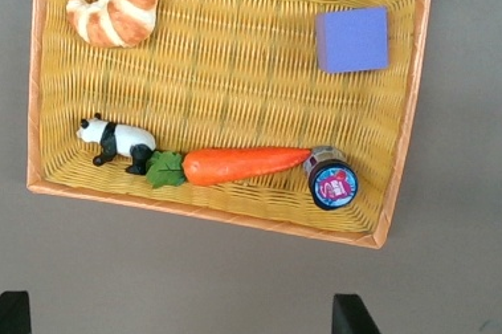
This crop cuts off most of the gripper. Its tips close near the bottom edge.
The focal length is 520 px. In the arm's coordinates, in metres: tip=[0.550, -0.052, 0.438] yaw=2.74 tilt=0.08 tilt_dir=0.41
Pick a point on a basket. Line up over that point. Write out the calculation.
Basket: pixel (225, 74)
Going straight down, the gripper lands at: (226, 128)
Error right in the image ≈ 0.000 m
Error up in the image ≈ 0.061 m
Image right, in the arm's axes = (cos(yaw), sin(yaw)) = (cos(2.74), sin(2.74)) = (-0.920, 0.391)
Image up, in the arm's axes = (-sin(yaw), cos(yaw)) = (-0.391, -0.920)
Move = error right × image right + error up × image up = 0.000 × (-0.920, 0.391) + 0.061 × (-0.391, -0.920) = (-0.024, -0.056) m
Goal = tip + move = (0.550, -0.052) + (-0.024, -0.056) = (0.526, -0.108) m
Distance to move = √((-0.024)² + (-0.056)²) = 0.061 m
Lined up before the move (within 0.02 m)? 0.061 ≥ 0.02, so no
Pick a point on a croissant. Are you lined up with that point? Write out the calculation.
Croissant: pixel (119, 19)
Going straight down, the gripper lands at: (226, 128)
Error right in the image ≈ -0.108 m
Error up in the image ≈ 0.123 m
Image right, in the arm's axes = (cos(yaw), sin(yaw)) = (cos(2.74), sin(2.74)) = (-0.920, 0.391)
Image up, in the arm's axes = (-sin(yaw), cos(yaw)) = (-0.391, -0.920)
Move = error right × image right + error up × image up = -0.108 × (-0.920, 0.391) + 0.123 × (-0.391, -0.920) = (0.051, -0.155) m
Goal = tip + move = (0.550, -0.052) + (0.051, -0.155) = (0.601, -0.207) m
Distance to move = √(0.051² + (-0.155)²) = 0.163 m
Lined up (within 0.02 m)? 0.163 ≥ 0.02, so no
